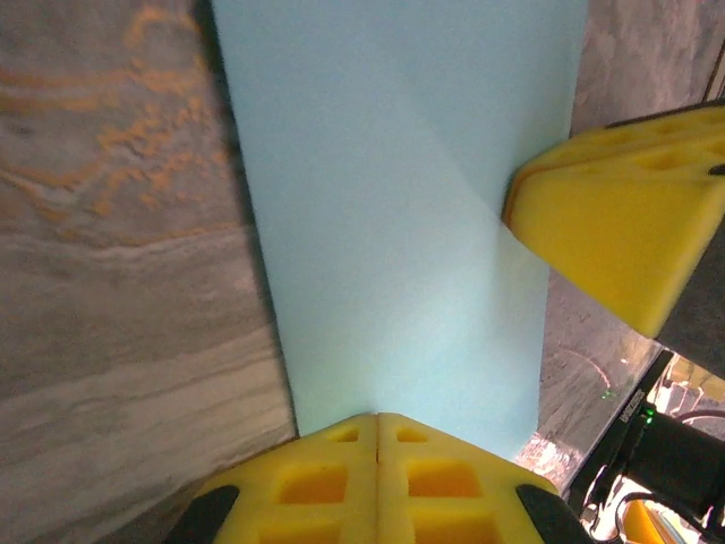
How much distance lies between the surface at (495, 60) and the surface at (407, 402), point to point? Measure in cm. About 7.6 cm
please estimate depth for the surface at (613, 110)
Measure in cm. About 13.8 cm
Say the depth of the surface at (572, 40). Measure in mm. About 105 mm
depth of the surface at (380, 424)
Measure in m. About 0.084 m
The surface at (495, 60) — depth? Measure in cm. About 8.7 cm
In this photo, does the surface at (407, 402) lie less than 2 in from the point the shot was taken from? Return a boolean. False
